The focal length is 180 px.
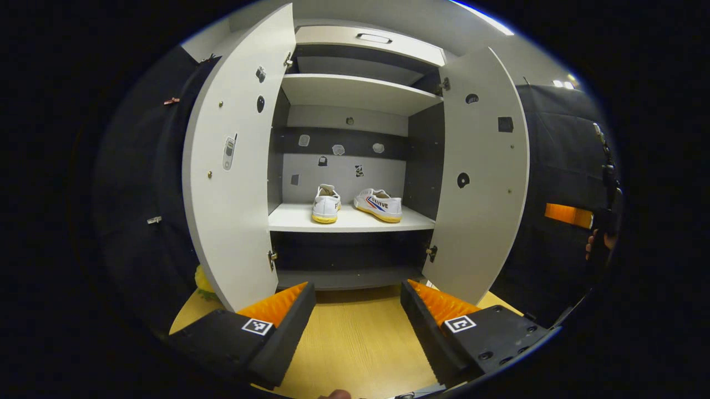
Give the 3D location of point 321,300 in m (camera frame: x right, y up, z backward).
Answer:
(-0.108, -0.367, -0.484)

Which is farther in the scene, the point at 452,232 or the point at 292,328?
the point at 452,232

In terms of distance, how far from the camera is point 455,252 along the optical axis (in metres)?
0.368

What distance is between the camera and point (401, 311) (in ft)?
1.448

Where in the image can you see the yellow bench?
(355, 343)

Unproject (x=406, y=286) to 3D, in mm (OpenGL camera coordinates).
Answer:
(44, -83, -130)

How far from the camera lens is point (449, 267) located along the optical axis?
1.249ft

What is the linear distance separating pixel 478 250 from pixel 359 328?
386 millimetres

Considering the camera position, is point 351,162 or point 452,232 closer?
point 452,232

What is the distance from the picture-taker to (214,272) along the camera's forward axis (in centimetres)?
14.6

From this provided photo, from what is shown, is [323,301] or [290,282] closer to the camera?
[290,282]

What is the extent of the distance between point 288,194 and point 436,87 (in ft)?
2.268

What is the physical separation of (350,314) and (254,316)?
0.469 metres

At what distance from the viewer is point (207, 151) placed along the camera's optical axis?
5.41 inches

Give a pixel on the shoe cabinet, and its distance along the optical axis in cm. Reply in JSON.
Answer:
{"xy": [355, 89], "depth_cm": 44.5}

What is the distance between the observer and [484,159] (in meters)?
0.293

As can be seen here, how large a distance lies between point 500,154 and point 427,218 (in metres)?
0.323

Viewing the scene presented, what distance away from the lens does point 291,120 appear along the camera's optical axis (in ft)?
1.956

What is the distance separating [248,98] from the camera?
0.643 feet
